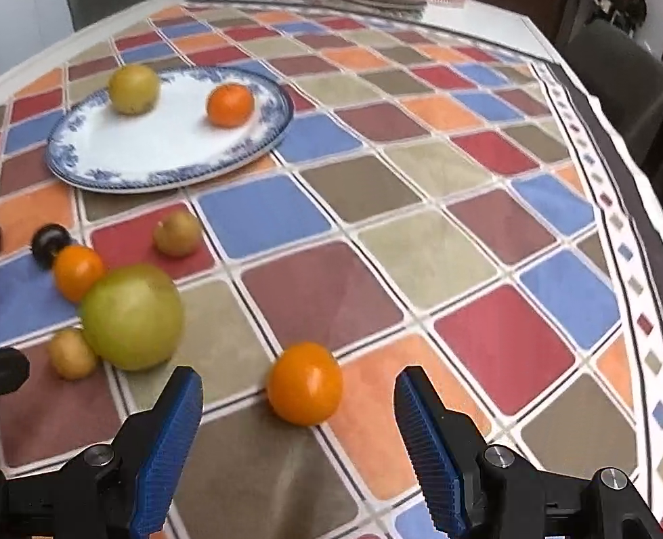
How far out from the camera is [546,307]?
0.771 feet

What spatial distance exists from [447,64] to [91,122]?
0.439 metres

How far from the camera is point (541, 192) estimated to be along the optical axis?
31.7cm

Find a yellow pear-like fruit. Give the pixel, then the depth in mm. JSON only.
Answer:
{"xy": [134, 89], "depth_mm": 311}

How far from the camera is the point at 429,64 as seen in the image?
48.6cm

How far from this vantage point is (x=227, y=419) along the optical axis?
17.2 centimetres

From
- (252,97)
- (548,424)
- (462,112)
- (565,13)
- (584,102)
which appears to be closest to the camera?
(548,424)

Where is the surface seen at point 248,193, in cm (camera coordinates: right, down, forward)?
(-5.6, -5.1, 27.5)

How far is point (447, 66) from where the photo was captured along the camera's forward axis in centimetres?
49.5

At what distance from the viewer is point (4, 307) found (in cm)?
19.1

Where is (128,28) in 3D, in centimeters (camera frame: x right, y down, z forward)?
(-32.8, -39.9, 54.6)

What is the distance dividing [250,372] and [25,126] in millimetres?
366

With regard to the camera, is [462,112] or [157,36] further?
[157,36]

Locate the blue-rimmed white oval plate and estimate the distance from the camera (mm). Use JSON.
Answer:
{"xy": [130, 175], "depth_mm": 265}

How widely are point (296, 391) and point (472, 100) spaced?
39.5cm

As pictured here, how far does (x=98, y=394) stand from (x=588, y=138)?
0.530 m

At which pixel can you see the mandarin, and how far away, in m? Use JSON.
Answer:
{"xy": [304, 382], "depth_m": 0.161}

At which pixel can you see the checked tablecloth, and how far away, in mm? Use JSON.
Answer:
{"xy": [481, 217], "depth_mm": 284}

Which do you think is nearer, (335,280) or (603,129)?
(335,280)

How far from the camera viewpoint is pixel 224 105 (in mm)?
308

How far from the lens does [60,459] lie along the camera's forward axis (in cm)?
14.5
